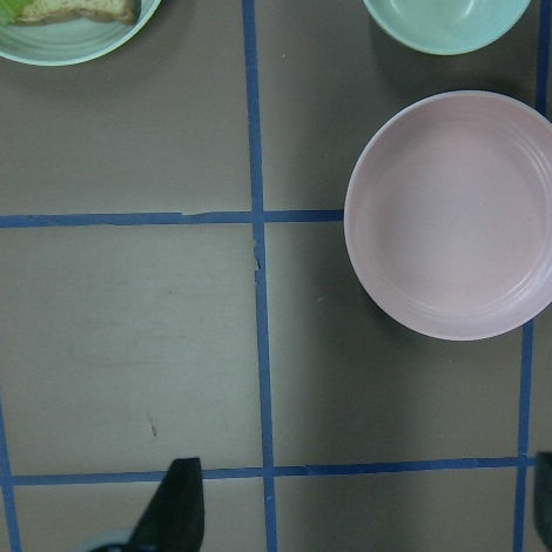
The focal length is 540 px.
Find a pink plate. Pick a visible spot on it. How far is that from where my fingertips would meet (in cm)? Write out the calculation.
Where the fingertips would meet: pixel (364, 467), depth ≈ 16.0 cm
Pink plate: pixel (466, 215), depth ≈ 46.9 cm
Forward = object depth - fingertip depth = 46.9 - 16.0 = 30.9 cm
Right of the fingertips ≈ 11.2 cm
Down from the fingertips ≈ -10.6 cm
Distance = √(forward² + right² + down²) = √(30.9² + 11.2² + (-10.6)²) = 34.5 cm
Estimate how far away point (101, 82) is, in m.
0.443
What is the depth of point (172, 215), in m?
0.466
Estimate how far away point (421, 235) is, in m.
0.469
